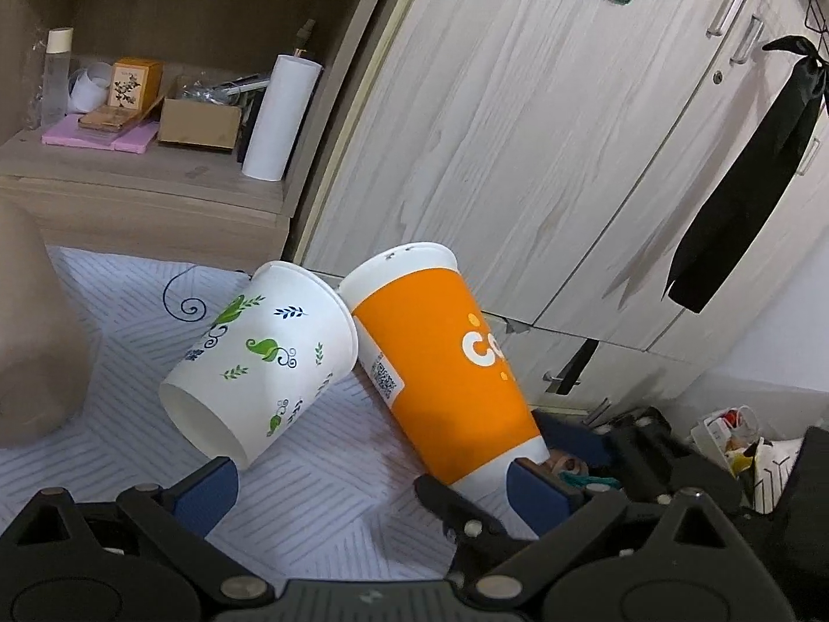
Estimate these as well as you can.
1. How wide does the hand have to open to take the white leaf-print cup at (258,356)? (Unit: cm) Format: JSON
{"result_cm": 5.7}
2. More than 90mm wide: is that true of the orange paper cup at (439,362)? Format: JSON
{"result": false}
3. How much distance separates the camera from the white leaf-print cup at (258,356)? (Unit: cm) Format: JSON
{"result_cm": 17.2}
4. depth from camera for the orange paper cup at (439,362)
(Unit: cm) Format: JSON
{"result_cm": 21.4}
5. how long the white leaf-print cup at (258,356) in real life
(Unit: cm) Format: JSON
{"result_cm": 9.9}
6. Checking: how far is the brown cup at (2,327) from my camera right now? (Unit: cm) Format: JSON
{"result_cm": 11.4}
